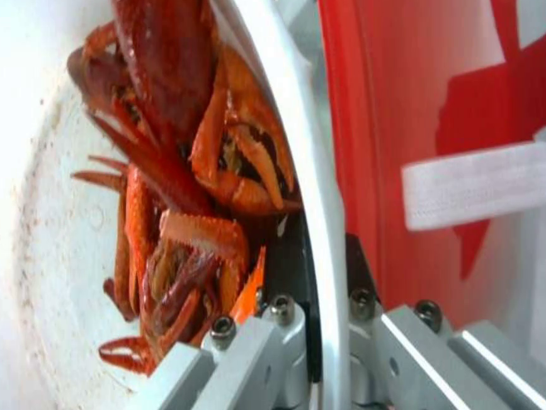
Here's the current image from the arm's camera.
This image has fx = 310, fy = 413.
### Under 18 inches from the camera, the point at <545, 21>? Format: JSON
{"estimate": true}

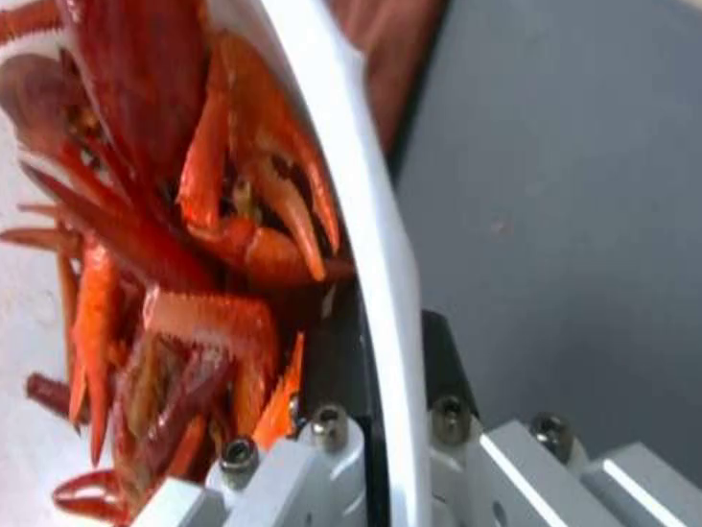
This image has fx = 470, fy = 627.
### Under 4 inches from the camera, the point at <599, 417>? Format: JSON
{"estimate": false}

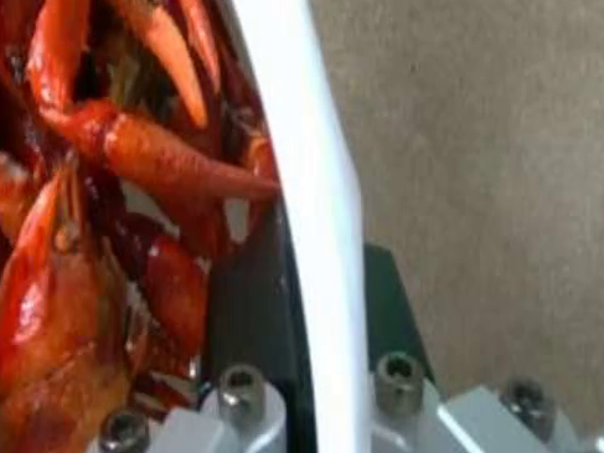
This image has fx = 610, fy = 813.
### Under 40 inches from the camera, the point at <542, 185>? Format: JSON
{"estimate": true}

